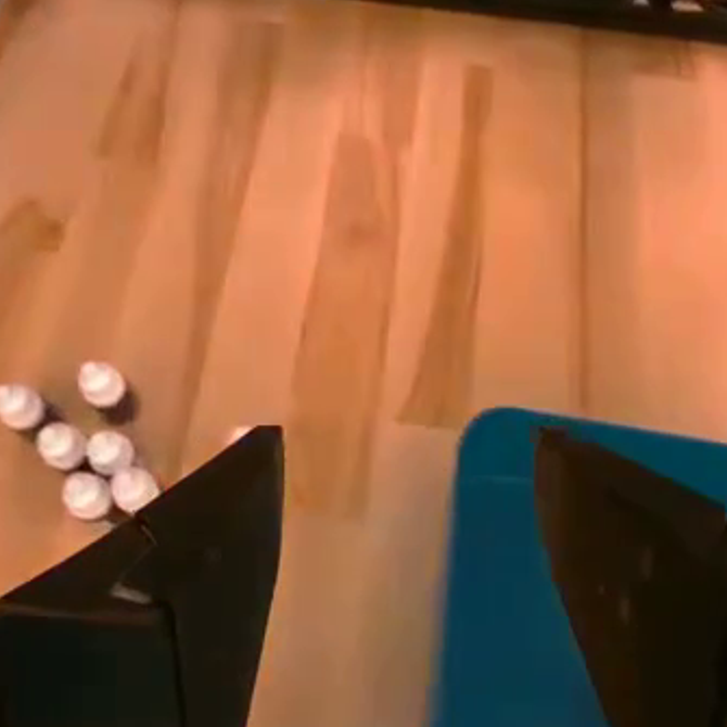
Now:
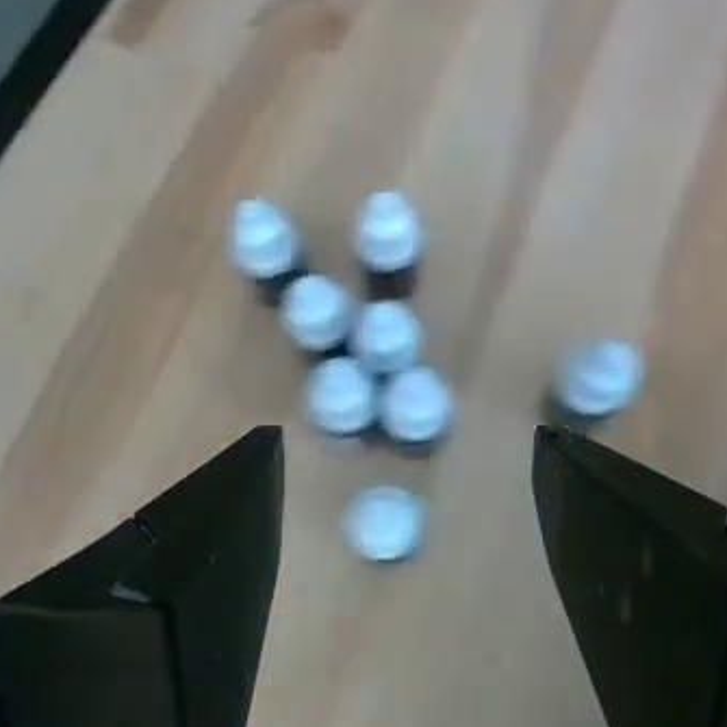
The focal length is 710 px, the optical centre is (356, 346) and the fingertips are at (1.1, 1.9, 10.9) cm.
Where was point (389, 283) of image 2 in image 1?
[117, 413]
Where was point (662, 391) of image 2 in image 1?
[304, 443]
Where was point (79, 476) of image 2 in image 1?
out of view
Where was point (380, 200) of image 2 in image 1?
[89, 366]
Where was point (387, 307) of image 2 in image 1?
[103, 433]
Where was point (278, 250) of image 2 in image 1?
[29, 410]
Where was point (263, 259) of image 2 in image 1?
[20, 418]
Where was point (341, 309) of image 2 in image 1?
[76, 440]
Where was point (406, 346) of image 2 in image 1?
[119, 455]
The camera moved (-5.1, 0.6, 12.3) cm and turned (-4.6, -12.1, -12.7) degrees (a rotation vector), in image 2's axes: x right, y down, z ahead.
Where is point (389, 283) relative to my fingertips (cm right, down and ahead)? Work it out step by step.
Same point in image 1: (117, 413)
Lens distortion: small
Without the rotation = (117, 413) rotated by (4.6, 12.1, 12.7) degrees = (272, 319)
Shift in x = 272 - 389 = -117 px
Pixels from centre = 272 - 356 = -84 px
Depth = (focal length · move right - pixels from centre · move ahead) / shift = (710 · (-5.1) - (-84) · 12.3) / (-117) = (-3621 - (-1033.2)) / (-117) = -2587.8 / (-117) = 22.1 cm
Right of the camera = (x - centre x) · depth / focal length = (389 - 356) · 22.1 / 710 = 1.0 cm
Down from the camera = (y - centre y) · depth / focal length = (283 - 346) · 22.1 / 710 = -2.0 cm
From the fingertips = (right, down, depth) - fingertips = (1.0, -2.0, 22.1) - (1.1, 1.9, 10.9) = (-0.1, -3.9, 11.2) cm
Between the fingers? no
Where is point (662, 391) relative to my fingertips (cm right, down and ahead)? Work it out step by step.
Same point in image 1: (304, 443)
Lens distortion: small
Without the rotation = (304, 443) rotated by (4.6, 12.1, 12.7) degrees = (440, 389)
Shift in x = 440 - 662 = -222 px
Pixels from centre = 440 - 356 = 84 px
Depth = (focal length · move right - pixels from centre · move ahead) / shift = (710 · (-5.1) - 84 · 12.3) / (-222) = (-3621 - 1033.2) / (-222) = -4654.2 / (-222) = 21.0 cm
Right of the camera = (x - centre x) · depth / focal length = (662 - 356) · 21.0 / 710 = 9.1 cm
Down from the camera = (y - centre y) · depth / focal length = (391 - 346) · 21.0 / 710 = 1.3 cm
From the fingertips = (right, down, depth) - fingertips = (9.1, 1.3, 21.0) - (1.1, 1.9, 10.9) = (8.0, -0.6, 10.1) cm
Between the fingers? no
